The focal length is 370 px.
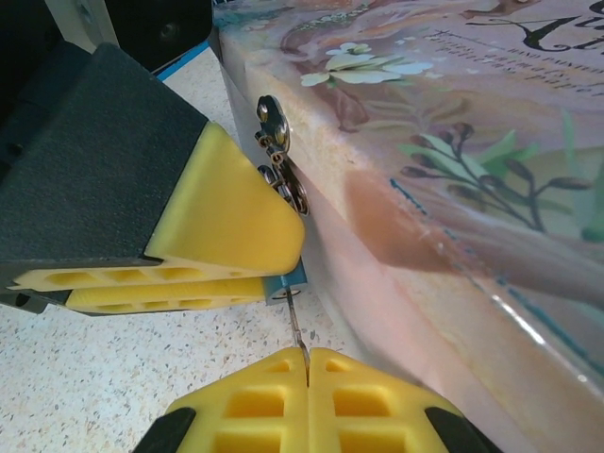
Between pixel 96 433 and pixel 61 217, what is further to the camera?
pixel 96 433

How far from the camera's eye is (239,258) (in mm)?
84

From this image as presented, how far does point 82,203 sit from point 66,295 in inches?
2.07

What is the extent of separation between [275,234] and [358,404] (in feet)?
0.141

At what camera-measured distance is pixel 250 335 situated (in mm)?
208

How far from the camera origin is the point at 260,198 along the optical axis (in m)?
0.090

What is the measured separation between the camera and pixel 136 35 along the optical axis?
13.0 cm

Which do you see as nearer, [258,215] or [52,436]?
[258,215]

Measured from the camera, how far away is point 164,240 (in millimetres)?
71

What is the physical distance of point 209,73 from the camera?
1.696ft

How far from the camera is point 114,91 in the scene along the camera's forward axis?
0.253ft

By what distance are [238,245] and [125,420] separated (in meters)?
0.180

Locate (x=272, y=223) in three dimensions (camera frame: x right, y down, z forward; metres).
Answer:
(-0.008, -0.002, 0.092)

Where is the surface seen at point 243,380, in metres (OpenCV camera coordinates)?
(-0.012, 0.030, 0.074)

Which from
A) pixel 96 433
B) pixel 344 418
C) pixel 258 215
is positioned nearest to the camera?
pixel 344 418

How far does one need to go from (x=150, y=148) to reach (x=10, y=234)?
0.029 metres

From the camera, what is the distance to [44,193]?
0.068 meters
